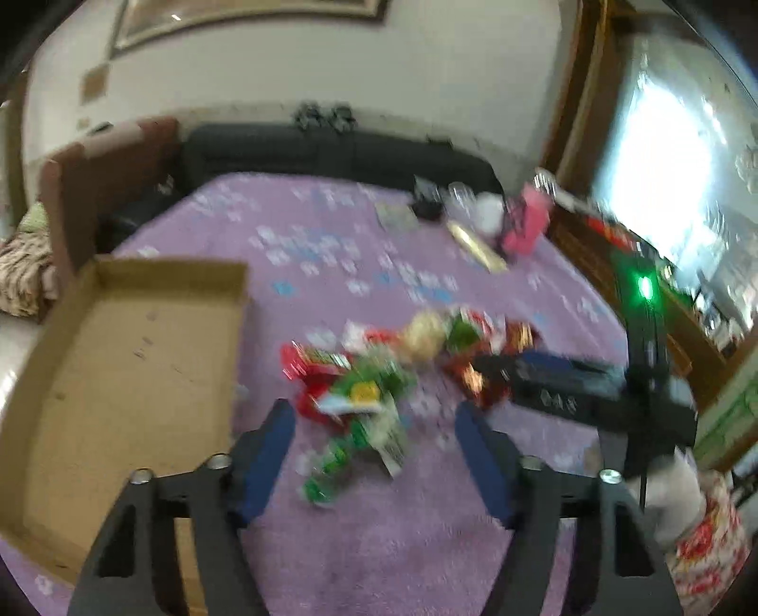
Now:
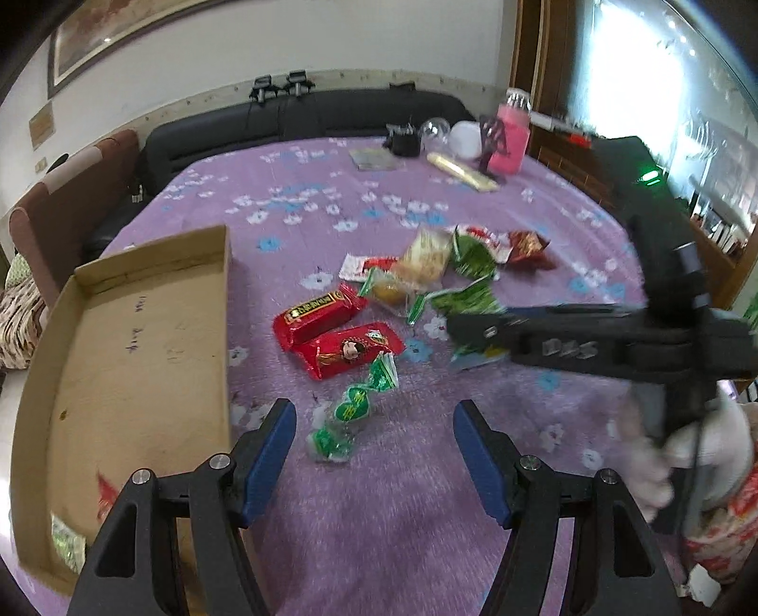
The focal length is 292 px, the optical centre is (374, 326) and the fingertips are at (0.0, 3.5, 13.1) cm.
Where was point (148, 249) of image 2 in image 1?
[169, 264]
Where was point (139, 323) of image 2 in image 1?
[150, 333]
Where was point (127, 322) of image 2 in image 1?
[138, 328]
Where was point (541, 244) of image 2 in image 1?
[533, 338]
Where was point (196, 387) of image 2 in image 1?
[199, 412]
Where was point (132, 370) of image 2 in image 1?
[137, 377]
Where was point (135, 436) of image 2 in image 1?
[133, 442]
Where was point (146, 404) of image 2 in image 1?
[148, 415]
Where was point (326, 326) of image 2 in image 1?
[324, 382]
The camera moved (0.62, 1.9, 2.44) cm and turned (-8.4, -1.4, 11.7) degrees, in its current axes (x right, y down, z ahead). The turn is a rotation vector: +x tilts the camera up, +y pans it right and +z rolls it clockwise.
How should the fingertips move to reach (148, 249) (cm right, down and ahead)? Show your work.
Match in image 1: (169, 264)
Lens distortion: too large to triangulate
Estimated depth ≈ 21.7 cm
Right of the camera ≈ -22.5 cm
Down from the camera ≈ -7.6 cm
From the fingertips = (right, down, depth) - fingertips = (-22.5, -7.6, 21.7) - (0.0, 3.5, 13.1) = (-22.5, -11.1, 8.6) cm
Between the fingers? no
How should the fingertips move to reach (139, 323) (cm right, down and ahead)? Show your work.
Match in image 1: (150, 333)
Lens distortion: too large to triangulate
Estimated depth ≈ 19.3 cm
Right of the camera ≈ -20.5 cm
Down from the camera ≈ -0.3 cm
From the fingertips = (right, down, depth) - fingertips = (-20.5, -0.3, 19.3) - (0.0, 3.5, 13.1) = (-20.5, -3.8, 6.2) cm
Between the fingers? no
